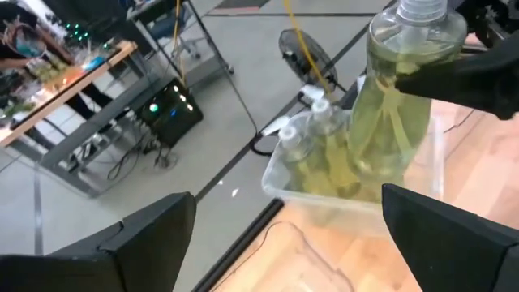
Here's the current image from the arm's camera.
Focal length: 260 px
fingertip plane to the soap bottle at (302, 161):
26 centimeters
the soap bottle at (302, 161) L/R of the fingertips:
Right
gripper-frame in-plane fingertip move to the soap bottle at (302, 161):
Right: 5 centimeters and down: 9 centimeters
